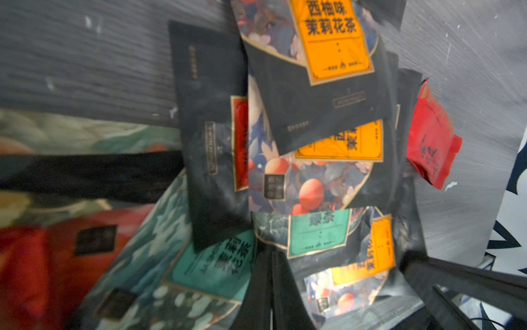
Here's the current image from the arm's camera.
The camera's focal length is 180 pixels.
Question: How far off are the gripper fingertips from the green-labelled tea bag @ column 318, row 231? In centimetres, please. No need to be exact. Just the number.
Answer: 3

